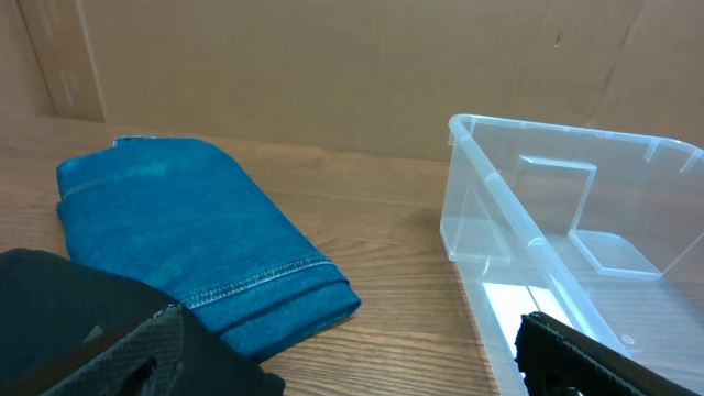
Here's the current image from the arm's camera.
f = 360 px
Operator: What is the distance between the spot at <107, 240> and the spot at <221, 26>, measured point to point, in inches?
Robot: 14.7
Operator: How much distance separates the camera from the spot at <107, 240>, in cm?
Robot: 28.9
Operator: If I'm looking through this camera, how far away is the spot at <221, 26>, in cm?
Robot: 52.6
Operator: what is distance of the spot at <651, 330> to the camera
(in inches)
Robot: 13.0
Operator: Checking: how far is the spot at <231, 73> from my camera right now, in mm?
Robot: 558
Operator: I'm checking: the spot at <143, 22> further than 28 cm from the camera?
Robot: yes
